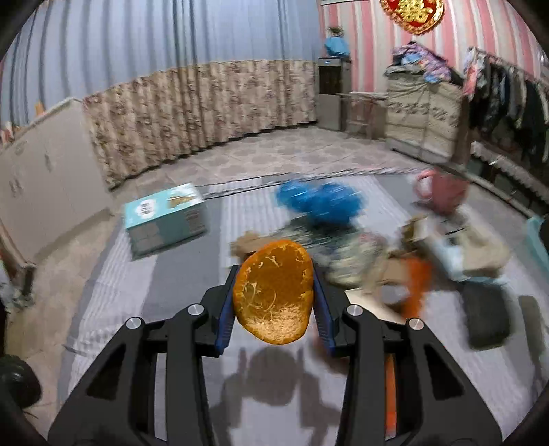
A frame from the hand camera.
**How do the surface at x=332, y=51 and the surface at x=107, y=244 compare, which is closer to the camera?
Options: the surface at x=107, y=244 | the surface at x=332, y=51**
the surface at x=107, y=244

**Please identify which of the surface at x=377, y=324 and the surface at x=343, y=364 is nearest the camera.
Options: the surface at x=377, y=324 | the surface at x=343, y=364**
the surface at x=377, y=324

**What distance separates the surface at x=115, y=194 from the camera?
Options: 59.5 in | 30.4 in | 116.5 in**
59.5 in

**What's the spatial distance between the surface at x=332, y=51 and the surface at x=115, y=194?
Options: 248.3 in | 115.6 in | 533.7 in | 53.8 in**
115.6 in

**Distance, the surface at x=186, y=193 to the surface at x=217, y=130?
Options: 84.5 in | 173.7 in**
84.5 in

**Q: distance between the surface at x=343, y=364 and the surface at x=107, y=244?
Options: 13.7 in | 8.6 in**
13.7 in

